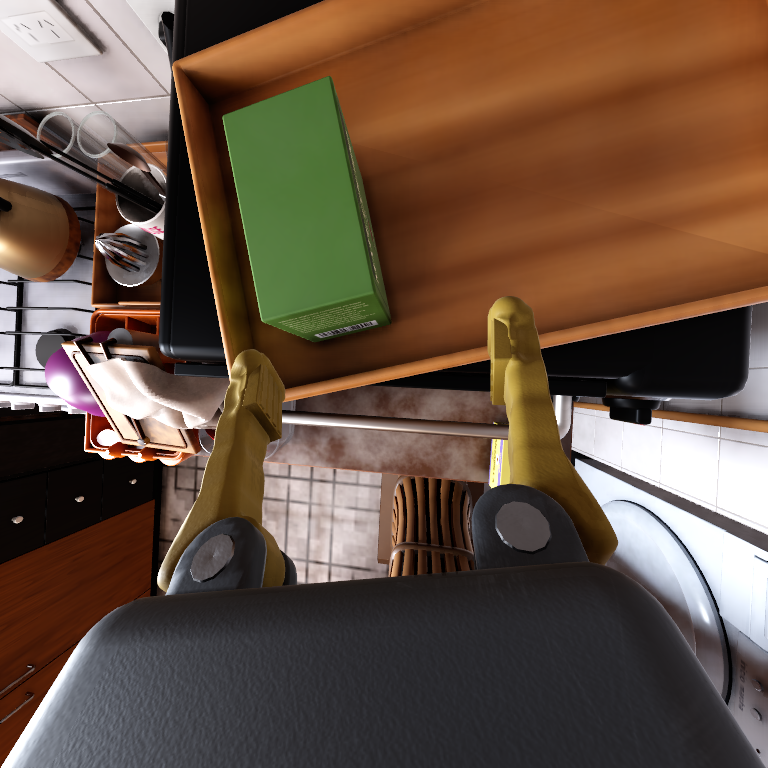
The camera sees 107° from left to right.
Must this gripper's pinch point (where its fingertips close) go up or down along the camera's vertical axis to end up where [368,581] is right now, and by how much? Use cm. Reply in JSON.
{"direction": "down", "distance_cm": 4.7}

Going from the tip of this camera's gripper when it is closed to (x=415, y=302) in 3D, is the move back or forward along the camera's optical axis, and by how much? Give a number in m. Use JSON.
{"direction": "forward", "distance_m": 0.066}

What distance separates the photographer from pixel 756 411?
1.812 feet

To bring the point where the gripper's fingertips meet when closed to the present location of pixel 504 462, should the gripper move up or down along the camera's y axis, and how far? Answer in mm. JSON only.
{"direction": "down", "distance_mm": 134}

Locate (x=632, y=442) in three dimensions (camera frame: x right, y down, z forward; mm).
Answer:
(767, 181, 872)

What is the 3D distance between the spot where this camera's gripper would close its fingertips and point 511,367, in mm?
63

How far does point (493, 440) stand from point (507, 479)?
0.074 m

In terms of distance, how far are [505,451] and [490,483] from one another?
8.8cm

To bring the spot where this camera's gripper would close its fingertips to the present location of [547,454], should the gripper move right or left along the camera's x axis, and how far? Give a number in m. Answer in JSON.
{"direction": "right", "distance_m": 0.041}

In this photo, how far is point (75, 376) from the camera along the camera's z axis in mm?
477

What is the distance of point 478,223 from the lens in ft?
0.638

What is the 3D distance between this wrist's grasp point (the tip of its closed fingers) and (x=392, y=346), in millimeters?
69

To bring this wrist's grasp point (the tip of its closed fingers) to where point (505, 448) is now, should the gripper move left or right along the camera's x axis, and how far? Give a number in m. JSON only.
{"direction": "right", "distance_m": 0.185}

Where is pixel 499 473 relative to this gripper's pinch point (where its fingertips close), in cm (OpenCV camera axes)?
(17.9, 15.3, 29.5)

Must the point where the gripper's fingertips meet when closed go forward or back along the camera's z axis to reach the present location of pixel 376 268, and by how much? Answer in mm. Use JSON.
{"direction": "forward", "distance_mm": 30}

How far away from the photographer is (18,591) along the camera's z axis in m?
1.008

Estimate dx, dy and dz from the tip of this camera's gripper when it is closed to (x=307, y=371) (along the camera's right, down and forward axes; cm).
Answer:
(-5.4, 0.7, 7.7)

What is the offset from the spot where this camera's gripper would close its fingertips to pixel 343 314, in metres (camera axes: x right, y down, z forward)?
(-0.019, -0.022, 0.021)

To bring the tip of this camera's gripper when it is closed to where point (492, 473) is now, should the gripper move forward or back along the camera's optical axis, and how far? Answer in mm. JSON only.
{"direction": "forward", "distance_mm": 336}

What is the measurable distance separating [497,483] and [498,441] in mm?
64
